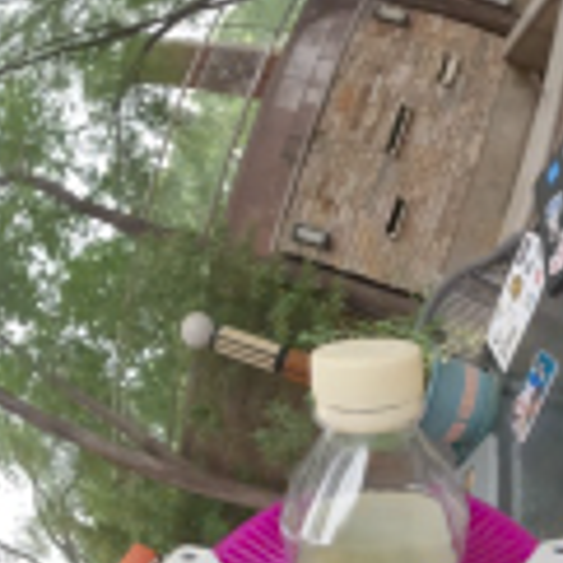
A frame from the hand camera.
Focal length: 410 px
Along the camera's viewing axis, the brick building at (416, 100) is 3.0m out.
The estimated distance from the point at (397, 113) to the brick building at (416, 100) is 0.2m.
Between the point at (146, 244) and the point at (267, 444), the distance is 1.9m.
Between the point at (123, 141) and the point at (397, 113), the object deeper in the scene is the point at (123, 141).
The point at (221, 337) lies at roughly 2.6m from the camera.
